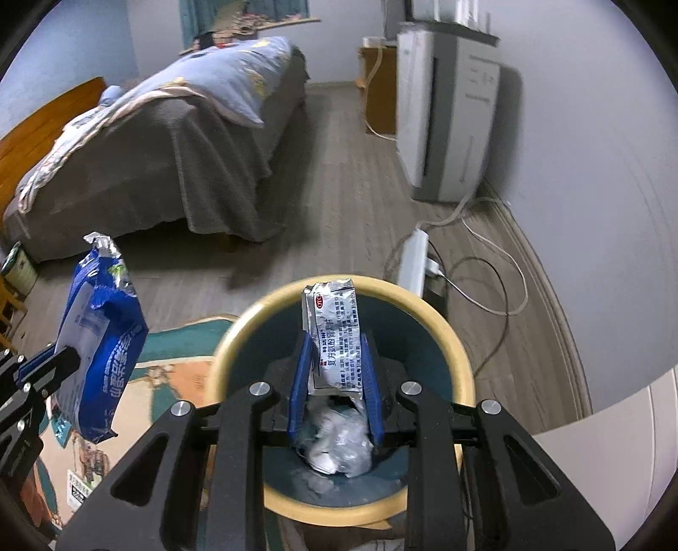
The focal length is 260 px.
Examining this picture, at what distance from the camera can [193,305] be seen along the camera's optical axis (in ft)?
2.006

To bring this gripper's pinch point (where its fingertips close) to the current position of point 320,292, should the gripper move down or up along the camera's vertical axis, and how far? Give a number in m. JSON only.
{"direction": "up", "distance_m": 0.029}

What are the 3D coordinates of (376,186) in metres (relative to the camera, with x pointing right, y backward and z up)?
(0.148, -0.892, 0.329)

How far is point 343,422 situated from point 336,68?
3.064 meters

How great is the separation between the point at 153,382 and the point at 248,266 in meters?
0.467

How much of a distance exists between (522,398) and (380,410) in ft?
1.803

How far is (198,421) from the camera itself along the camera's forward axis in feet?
0.210

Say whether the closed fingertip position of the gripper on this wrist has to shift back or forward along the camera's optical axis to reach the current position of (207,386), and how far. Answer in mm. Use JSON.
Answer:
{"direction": "forward", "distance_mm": 90}

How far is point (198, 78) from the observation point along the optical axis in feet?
1.350

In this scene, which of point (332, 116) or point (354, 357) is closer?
point (354, 357)

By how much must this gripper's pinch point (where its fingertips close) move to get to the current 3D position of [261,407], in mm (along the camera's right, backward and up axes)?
(-24, 58, -3)

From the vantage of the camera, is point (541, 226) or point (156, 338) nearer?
point (156, 338)

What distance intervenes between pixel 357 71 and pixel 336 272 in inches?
106.10

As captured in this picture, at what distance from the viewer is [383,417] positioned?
7.0cm

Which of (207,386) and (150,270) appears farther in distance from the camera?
(150,270)

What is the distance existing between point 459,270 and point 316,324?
611 mm

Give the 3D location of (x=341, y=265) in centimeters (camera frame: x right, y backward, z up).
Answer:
(1.4, -66.2, 3.0)

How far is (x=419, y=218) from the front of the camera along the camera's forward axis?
0.767 m

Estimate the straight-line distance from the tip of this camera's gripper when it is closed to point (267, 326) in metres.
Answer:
0.174

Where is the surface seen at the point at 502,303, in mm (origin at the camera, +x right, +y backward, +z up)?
(418, -554, -64)

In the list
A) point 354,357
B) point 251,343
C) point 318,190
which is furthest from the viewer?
point 318,190

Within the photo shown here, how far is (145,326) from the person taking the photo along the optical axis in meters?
0.105

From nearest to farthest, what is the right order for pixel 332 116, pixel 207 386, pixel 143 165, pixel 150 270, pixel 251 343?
pixel 207 386 → pixel 251 343 → pixel 143 165 → pixel 150 270 → pixel 332 116

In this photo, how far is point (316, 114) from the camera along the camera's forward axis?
5.141ft

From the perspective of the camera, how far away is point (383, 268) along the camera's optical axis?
64.9 centimetres

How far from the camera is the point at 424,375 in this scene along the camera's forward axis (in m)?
0.288

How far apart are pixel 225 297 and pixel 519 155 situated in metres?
0.903
